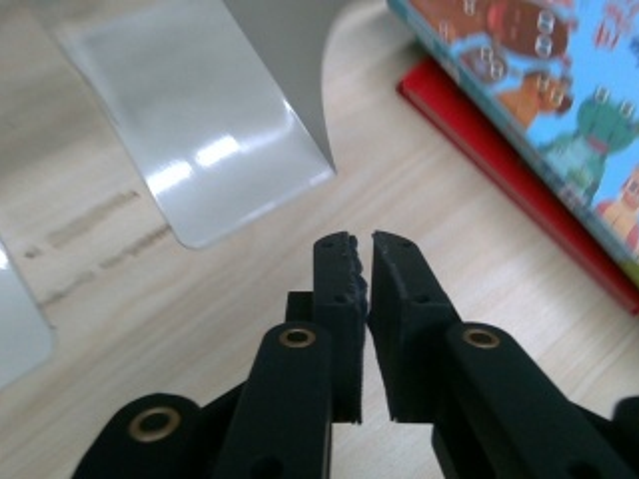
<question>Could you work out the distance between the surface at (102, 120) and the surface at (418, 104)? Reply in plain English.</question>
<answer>Straight line: 16.6cm.</answer>
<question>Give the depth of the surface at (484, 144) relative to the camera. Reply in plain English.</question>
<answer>I'd say 23.1cm.</answer>
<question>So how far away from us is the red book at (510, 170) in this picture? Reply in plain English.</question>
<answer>About 22.8cm.</answer>
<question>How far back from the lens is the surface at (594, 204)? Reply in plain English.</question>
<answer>Estimated at 19.7cm.</answer>
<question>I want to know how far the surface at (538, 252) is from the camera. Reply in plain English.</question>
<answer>It's roughly 22.7cm from the lens.</answer>
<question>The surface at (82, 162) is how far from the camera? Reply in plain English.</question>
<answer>Maybe 21.3cm.</answer>
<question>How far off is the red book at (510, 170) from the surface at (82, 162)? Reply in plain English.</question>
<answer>About 21.8cm, straight-line.</answer>
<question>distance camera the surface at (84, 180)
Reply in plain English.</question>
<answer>21.1cm or so.</answer>
